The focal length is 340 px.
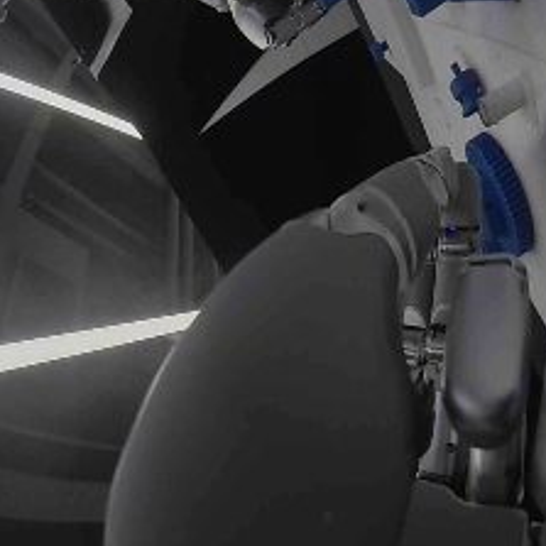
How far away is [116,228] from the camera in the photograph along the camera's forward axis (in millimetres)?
2605

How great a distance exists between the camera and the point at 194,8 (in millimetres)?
1178

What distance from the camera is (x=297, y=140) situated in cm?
137.7

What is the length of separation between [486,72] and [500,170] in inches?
1.55

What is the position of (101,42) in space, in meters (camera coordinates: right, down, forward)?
(-0.795, -0.796, 1.277)

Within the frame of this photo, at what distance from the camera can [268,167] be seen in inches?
57.25

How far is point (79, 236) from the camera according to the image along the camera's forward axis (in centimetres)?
228.4

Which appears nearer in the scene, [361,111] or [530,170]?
[530,170]

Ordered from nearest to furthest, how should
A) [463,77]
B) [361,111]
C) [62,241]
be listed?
[463,77] → [361,111] → [62,241]

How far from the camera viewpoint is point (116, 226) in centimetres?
260.7

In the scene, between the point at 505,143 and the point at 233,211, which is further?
the point at 233,211

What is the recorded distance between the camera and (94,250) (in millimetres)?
2385

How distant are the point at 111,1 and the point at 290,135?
92.7cm

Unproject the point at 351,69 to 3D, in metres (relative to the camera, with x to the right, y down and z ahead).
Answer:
(0.288, -0.655, 1.206)

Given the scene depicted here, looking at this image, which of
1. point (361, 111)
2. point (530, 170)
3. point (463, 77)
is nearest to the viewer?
point (530, 170)

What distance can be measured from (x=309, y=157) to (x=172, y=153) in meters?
0.641

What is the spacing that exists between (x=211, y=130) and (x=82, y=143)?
5.237 feet

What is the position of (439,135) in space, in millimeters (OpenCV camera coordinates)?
(156, -108, 280)

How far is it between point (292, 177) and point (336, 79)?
0.384 metres

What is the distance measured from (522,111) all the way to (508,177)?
4.0 centimetres

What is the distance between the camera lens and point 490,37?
79 millimetres

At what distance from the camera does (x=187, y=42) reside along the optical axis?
126.3cm
